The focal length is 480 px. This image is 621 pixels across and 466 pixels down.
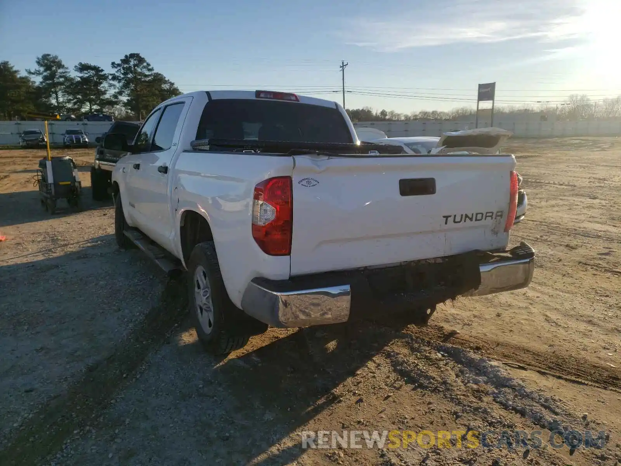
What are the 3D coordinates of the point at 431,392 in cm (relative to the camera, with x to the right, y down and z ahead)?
(83, 110, 333)

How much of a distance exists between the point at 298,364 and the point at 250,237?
4.27 ft

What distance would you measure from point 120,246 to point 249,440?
204 inches

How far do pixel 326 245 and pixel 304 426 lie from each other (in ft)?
3.72

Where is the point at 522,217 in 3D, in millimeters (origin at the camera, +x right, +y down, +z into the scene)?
(3361, -249, 7641)

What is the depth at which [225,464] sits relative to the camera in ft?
8.77

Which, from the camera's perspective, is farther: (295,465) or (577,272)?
(577,272)

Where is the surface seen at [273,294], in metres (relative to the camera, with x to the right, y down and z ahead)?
(-0.22, 0.36, 2.81)

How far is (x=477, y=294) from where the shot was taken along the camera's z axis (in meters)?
3.59

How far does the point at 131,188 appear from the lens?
605cm

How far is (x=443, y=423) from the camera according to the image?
3.00 m

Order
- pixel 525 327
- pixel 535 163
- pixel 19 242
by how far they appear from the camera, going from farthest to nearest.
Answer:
pixel 535 163 → pixel 19 242 → pixel 525 327

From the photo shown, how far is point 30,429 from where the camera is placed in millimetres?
2969

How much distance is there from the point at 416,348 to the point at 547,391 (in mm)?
1024

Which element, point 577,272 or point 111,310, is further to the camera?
point 577,272

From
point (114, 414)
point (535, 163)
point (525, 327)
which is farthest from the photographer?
point (535, 163)

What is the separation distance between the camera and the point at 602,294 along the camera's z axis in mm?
5211

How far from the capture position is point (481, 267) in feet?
11.3

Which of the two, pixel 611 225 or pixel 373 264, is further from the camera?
pixel 611 225

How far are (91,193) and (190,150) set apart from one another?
11.4 m

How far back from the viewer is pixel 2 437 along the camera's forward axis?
2895mm

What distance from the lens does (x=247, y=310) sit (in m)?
3.05

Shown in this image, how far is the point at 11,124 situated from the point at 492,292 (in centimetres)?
4974
